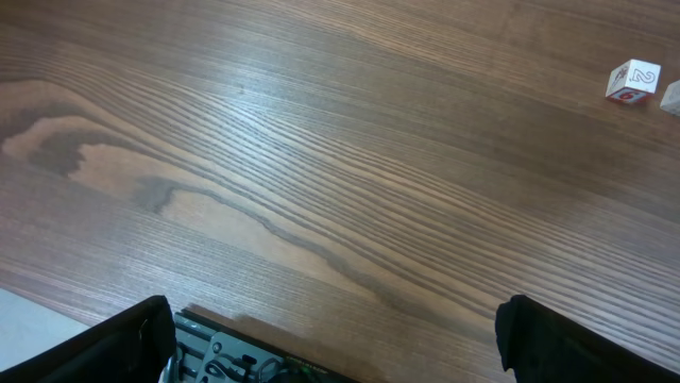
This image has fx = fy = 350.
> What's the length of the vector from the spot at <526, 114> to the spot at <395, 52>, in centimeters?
16.1
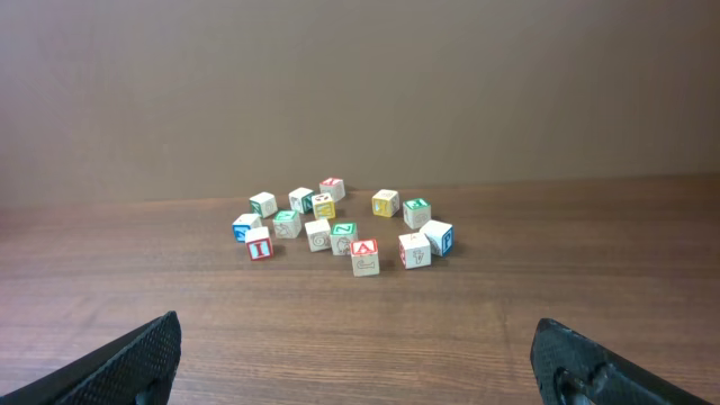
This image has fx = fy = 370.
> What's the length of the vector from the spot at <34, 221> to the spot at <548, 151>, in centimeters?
94.0
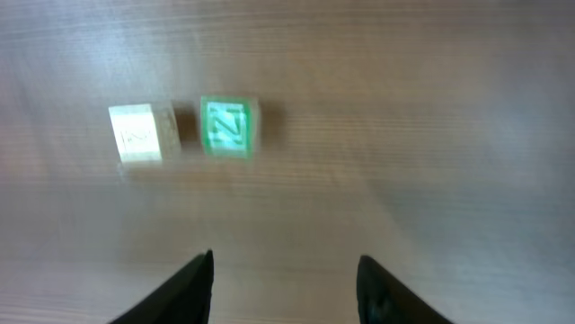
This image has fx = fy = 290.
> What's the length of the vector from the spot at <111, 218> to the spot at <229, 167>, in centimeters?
11.0
